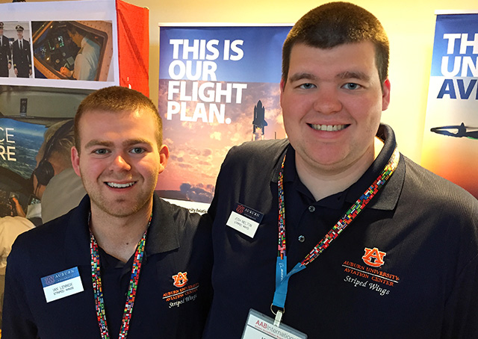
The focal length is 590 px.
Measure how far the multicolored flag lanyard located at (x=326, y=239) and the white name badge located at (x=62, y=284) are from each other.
467 mm

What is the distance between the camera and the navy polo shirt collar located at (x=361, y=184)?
965 mm

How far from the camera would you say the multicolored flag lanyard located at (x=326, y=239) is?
954 mm

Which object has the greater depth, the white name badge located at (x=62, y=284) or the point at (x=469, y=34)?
The point at (x=469, y=34)

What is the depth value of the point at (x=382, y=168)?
973 mm

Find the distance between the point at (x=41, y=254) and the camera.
1073 mm

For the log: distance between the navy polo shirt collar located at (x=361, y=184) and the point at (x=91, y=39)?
905 mm

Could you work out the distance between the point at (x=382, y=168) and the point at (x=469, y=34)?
557 mm

